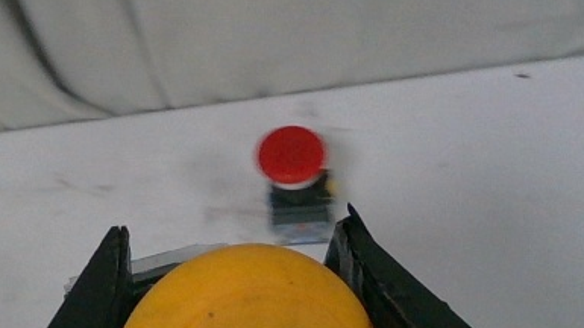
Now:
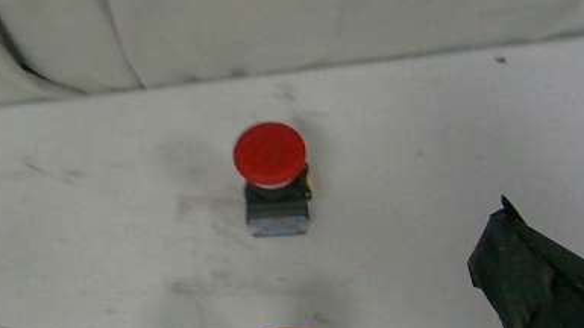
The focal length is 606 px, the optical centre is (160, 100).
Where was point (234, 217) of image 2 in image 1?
[258, 227]
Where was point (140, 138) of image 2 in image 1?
[167, 155]
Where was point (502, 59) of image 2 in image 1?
[524, 76]
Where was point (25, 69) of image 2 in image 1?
[59, 87]
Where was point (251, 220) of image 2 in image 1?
[275, 226]
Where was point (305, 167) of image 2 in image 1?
[326, 172]
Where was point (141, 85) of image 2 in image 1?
[169, 106]
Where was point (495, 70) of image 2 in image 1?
[516, 86]
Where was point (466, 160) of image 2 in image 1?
[489, 170]
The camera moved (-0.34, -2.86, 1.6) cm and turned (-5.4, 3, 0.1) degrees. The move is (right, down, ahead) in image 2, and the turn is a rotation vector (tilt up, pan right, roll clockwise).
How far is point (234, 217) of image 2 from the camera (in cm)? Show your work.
In image 1: (258, 227)
Lens distortion: small
Without the rotation = (258, 227) rotated by (5.4, -3, -0.1) degrees = (225, 168)
Shift in y = 168 - 217 = -49 px
Pixels from centre = 168 - 100 = 68 px
Depth = (focal length * move down - pixels from centre * move ahead) / shift = (606 * (-2.86) - 68 * 1.6) / (-49) = (-1733.16 - 108.8) / (-49) = -1841.96 / (-49) = 37.6 cm
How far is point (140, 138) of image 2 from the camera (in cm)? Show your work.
In image 1: (167, 155)
Lens distortion: small
Without the rotation = (167, 155) rotated by (5.4, -3, -0.1) degrees = (135, 98)
Shift in y = 98 - 138 = -40 px
Pixels from centre = 98 - 100 = -2 px
Depth = (focal length * move down - pixels from centre * move ahead) / shift = (606 * (-2.86) - (-2) * 1.6) / (-40) = (-1733.16 - (-3.2)) / (-40) = -1729.96 / (-40) = 43.2 cm
